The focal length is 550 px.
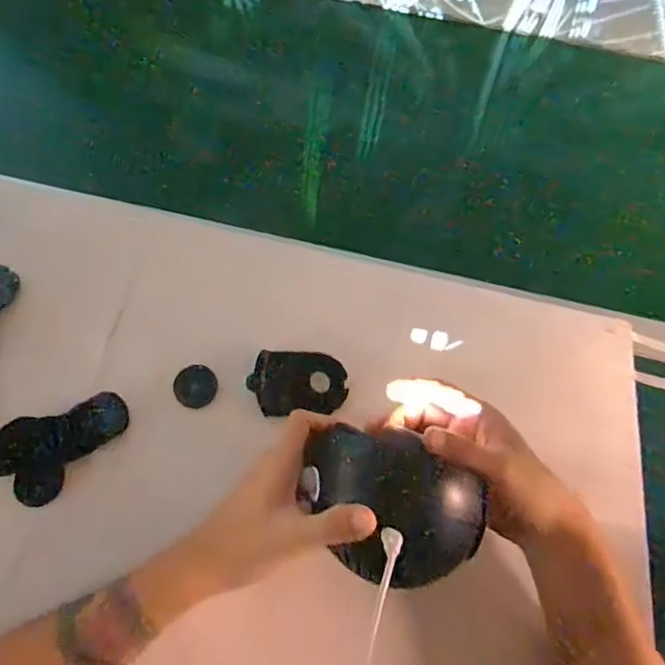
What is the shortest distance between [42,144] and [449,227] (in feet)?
2.342

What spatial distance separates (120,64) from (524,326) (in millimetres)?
721

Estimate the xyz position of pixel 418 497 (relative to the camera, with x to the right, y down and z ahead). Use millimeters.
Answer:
(57, 109, 401)

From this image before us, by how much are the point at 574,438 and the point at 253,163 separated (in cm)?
64.0

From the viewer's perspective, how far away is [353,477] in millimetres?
410

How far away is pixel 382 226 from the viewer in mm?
977

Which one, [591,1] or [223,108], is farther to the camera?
[223,108]

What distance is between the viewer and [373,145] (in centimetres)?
90.5

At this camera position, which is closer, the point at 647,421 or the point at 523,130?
the point at 647,421

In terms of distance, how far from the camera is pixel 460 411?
1.481 ft

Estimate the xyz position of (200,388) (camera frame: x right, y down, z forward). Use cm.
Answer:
(-12.1, 4.8, 50.0)

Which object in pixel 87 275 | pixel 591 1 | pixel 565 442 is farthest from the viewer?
pixel 591 1

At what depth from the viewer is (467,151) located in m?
0.899

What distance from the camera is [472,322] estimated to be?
0.673 m

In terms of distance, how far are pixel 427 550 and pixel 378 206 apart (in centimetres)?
67.4

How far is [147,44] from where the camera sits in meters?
0.808

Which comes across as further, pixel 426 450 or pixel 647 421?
pixel 647 421

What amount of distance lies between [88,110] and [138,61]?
0.118 m

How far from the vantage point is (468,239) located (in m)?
0.992

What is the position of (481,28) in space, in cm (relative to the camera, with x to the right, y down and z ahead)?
(21.8, -44.6, 77.1)

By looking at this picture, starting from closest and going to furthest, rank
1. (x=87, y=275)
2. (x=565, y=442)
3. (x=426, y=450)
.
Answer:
(x=426, y=450)
(x=87, y=275)
(x=565, y=442)

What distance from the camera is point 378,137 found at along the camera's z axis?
89.8 cm
